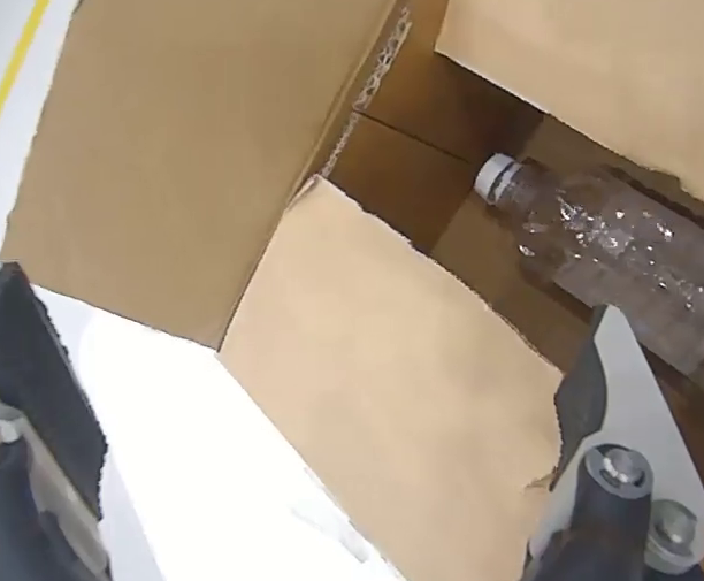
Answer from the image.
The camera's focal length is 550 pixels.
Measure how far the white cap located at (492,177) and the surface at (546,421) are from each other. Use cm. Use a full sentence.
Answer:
The straight-line distance between the white cap located at (492,177) and the surface at (546,421) is 17.3cm.
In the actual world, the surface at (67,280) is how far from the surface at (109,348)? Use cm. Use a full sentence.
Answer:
The vector from the surface at (67,280) to the surface at (109,348) has a length of 40.9cm.
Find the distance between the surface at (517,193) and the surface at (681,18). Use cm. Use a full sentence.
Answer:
The segment joining the surface at (517,193) and the surface at (681,18) has a length of 15.2cm.
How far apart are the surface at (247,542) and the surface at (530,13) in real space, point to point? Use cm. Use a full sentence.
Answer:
Between the surface at (247,542) and the surface at (530,13), the distance is 49.0cm.
